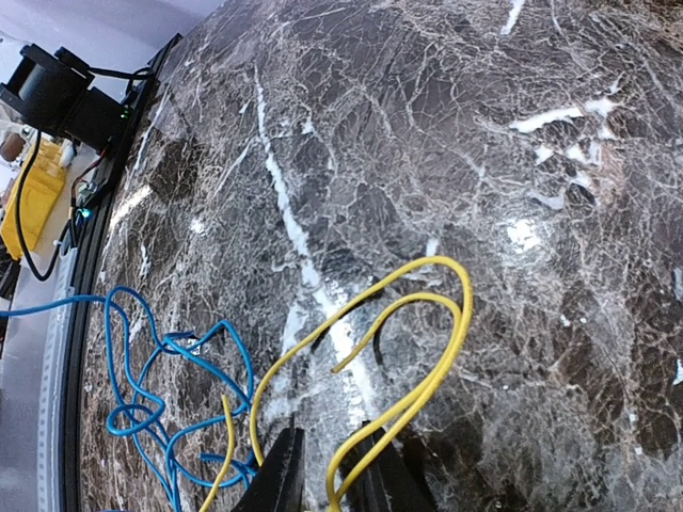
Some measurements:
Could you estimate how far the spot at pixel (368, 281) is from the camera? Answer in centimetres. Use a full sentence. The distance from the camera to the spot at pixel (368, 281) comes out to 12.0 cm.
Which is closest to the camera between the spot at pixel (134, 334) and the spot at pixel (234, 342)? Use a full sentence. The nearer to the camera, of the spot at pixel (134, 334) and the spot at pixel (234, 342), is the spot at pixel (234, 342).
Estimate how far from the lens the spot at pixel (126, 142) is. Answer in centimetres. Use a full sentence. Seen from the camera, the spot at pixel (126, 142) lies at a depth of 33.8 cm.
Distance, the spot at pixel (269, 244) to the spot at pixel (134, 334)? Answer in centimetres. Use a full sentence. The estimated distance from the spot at pixel (134, 334) to the spot at pixel (269, 244) is 11.1 cm.
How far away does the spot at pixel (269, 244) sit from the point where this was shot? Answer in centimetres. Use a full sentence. The image puts the spot at pixel (269, 244) at a depth of 15.3 cm.
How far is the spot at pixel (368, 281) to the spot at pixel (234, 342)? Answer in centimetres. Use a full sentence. The Euclidean distance from the spot at pixel (368, 281) to the spot at pixel (234, 342) measures 6.3 cm.
